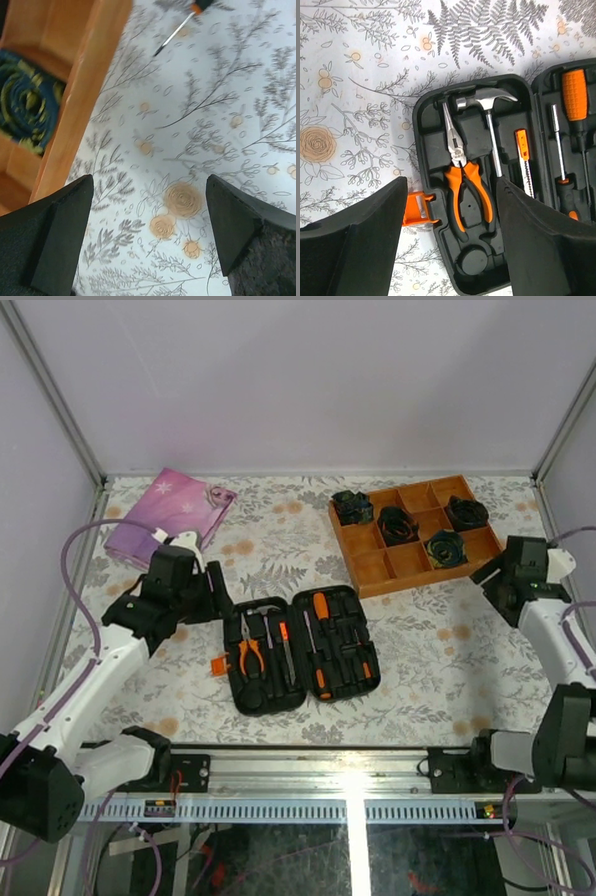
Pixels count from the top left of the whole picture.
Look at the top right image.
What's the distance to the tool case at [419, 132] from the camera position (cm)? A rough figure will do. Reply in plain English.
Relative to the camera, the tool case at [419, 132] sits at a depth of 25 centimeters.
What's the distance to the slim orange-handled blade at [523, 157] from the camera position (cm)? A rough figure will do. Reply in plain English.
Relative to the camera, the slim orange-handled blade at [523, 157] sits at a depth of 28 centimeters.
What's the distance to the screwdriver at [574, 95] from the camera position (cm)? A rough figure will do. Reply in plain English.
Relative to the camera, the screwdriver at [574, 95] sits at a depth of 29 centimeters.
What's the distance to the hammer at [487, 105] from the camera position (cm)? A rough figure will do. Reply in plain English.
Relative to the camera, the hammer at [487, 105] sits at a depth of 27 centimeters.
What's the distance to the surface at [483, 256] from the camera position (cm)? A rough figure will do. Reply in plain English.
Relative to the camera, the surface at [483, 256] sits at a depth of 30 centimeters.
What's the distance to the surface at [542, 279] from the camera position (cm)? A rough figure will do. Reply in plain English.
Relative to the camera, the surface at [542, 279] sits at a depth of 7 centimeters.
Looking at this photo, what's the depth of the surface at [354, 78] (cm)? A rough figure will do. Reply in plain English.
The distance from the camera to the surface at [354, 78] is 26 centimeters.
